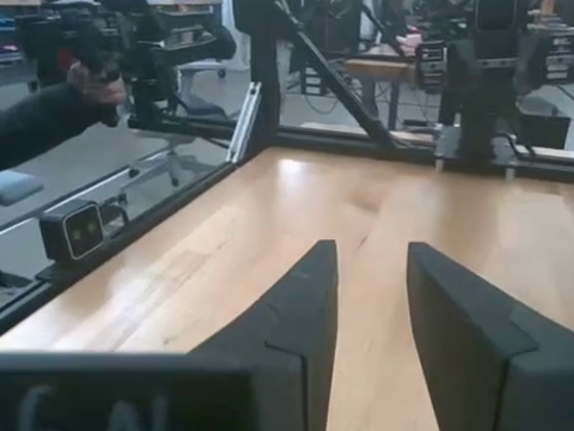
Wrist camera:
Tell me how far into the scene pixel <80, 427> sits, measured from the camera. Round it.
Approximately 4 centimetres
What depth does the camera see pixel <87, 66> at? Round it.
Approximately 71 centimetres
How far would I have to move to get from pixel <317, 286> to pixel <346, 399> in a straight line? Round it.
Approximately 25 centimetres
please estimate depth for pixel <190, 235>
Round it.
Approximately 51 centimetres
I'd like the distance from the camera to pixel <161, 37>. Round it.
Approximately 86 centimetres
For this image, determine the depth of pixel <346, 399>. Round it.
Approximately 30 centimetres
